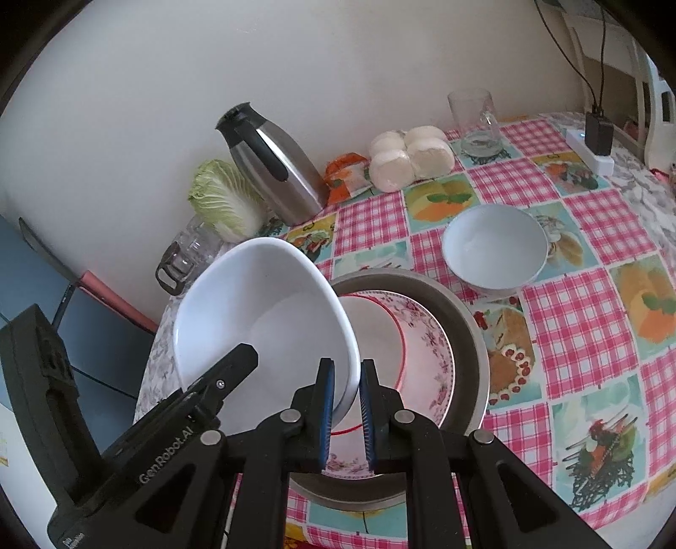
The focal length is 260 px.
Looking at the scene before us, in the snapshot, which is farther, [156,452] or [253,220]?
[253,220]

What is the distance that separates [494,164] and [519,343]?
31.7 centimetres

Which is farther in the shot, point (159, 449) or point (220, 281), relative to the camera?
point (220, 281)

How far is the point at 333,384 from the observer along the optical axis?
0.337 feet

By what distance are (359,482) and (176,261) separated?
71.2 centimetres

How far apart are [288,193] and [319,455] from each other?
1.588 ft

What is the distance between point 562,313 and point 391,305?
0.616 ft

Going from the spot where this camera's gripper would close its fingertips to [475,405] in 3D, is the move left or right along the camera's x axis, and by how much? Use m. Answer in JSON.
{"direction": "right", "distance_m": 0.095}

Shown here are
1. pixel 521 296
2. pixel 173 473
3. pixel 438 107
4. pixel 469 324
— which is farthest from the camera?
pixel 438 107

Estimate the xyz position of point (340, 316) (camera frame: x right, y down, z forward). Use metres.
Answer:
(-0.001, 0.008, 0.113)

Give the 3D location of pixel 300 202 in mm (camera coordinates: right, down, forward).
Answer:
(-84, -188, 486)

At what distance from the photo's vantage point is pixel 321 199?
1.640 ft

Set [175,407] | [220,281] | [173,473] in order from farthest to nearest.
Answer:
[220,281] > [175,407] > [173,473]

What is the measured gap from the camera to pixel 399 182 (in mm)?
404

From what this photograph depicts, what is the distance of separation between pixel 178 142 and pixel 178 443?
772 mm

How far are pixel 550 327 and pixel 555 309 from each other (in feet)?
0.07

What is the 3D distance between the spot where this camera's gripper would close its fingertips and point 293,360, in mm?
41

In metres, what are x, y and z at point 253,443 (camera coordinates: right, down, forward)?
(-0.026, 0.042, 0.063)

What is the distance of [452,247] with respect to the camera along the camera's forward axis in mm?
256

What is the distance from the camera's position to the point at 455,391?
6.87 inches

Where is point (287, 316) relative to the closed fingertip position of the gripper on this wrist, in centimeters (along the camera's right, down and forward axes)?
(-3.6, -2.5, 3.0)

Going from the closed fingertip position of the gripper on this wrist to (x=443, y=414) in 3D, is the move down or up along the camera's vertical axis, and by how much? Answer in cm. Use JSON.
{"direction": "down", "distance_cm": 4.9}

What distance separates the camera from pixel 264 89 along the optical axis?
429 mm

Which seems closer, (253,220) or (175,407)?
(175,407)

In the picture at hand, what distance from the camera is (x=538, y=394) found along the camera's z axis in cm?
17.7

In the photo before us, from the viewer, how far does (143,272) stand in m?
0.99

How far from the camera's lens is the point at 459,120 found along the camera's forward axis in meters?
0.34
